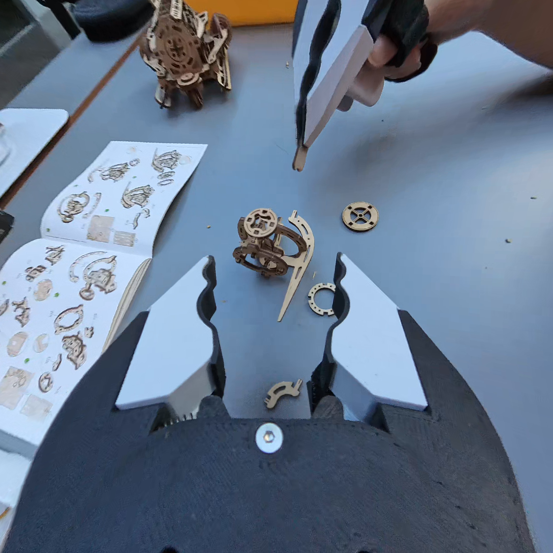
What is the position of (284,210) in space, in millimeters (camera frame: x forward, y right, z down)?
(217, 7, -62)

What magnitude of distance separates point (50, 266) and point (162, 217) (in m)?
0.113

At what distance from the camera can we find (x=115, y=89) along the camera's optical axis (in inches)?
14.06

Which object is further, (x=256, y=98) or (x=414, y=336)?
(x=256, y=98)

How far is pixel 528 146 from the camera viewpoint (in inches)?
8.01

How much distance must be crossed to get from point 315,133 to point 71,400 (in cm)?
18.5

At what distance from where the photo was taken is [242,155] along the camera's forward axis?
0.836 ft

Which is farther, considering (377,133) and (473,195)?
(377,133)

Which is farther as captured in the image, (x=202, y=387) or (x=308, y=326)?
(x=308, y=326)

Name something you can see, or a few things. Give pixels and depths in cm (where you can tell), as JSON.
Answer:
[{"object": "half-built wooden assembly", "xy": [268, 244]}, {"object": "instruction booklet", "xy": [98, 239], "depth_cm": 23.0}, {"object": "long curved strut", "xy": [296, 269], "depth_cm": 16.2}, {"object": "grey table", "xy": [434, 284], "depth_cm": 16.9}, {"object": "finished model", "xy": [187, 51], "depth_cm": 26.3}, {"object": "thin wooden slat", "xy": [299, 158], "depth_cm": 16.8}]

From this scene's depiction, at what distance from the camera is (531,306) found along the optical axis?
15.4cm

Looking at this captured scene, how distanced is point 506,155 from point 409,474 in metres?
0.277

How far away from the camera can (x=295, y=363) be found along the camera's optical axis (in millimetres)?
162

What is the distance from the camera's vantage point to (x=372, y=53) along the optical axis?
147 millimetres

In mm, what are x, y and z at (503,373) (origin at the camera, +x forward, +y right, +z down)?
(142, 139, 59)

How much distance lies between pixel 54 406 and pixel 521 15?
459 mm

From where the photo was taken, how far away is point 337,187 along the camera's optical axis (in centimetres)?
21.8

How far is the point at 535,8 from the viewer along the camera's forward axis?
171mm
